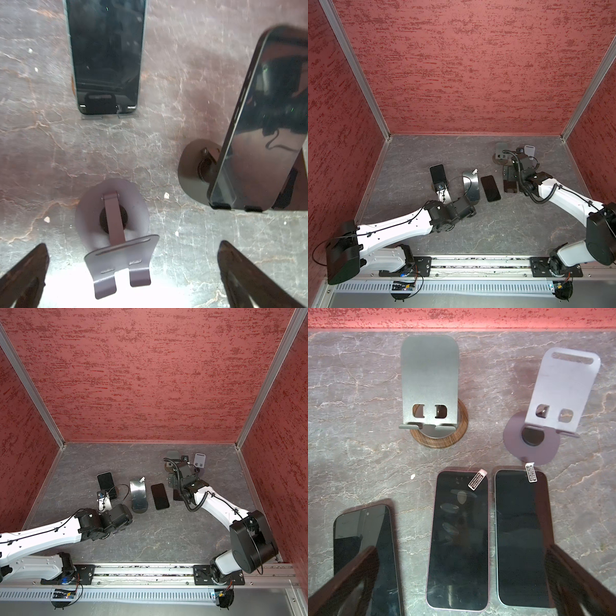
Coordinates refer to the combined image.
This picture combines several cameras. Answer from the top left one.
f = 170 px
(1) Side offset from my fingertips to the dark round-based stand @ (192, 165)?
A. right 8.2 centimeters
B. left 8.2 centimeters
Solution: A. right 8.2 centimeters
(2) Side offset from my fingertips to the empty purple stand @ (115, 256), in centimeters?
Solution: Left 1.3 centimeters.
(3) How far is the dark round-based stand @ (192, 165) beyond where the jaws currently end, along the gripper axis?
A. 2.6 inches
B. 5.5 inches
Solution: B. 5.5 inches
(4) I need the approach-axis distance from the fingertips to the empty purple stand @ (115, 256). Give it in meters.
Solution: 0.027 meters.
